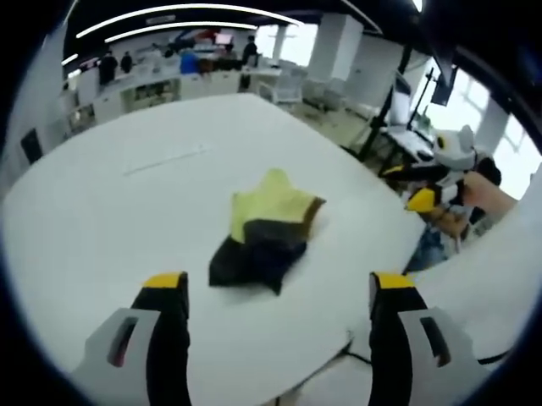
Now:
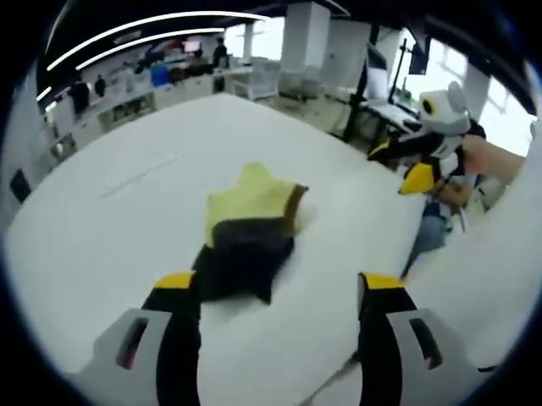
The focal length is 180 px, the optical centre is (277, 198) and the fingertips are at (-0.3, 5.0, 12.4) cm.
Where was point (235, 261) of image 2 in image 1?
[259, 255]
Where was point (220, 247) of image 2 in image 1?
[249, 242]
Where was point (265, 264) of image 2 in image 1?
[281, 260]
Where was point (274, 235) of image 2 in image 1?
[292, 238]
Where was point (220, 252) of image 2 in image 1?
[249, 246]
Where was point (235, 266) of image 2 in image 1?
[258, 259]
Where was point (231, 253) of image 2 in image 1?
[254, 248]
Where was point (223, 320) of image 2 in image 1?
[235, 304]
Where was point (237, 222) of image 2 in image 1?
[263, 222]
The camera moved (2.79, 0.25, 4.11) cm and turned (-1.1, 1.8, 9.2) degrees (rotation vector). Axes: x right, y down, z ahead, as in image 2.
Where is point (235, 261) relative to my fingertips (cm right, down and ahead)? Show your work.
Same point in image 1: (259, 255)
Lens distortion: too large to triangulate
Depth by eye ≈ 18.5 cm
Right of the camera ≈ -4.7 cm
Down from the camera ≈ 6.9 cm
Offset = (right, down, depth) − fingertips = (-4.7, 6.9, 18.5) − (-0.3, 5.0, 12.4) = (-4.4, 1.9, 6.1) cm
Between the fingers? no
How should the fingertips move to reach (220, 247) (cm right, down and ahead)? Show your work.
Same point in image 1: (249, 242)
Lens distortion: too large to triangulate
Depth by eye ≈ 17.9 cm
Right of the camera ≈ -6.0 cm
Down from the camera ≈ 5.2 cm
Offset = (right, down, depth) − fingertips = (-6.0, 5.2, 17.9) − (-0.3, 5.0, 12.4) = (-5.7, 0.2, 5.5) cm
Between the fingers? no
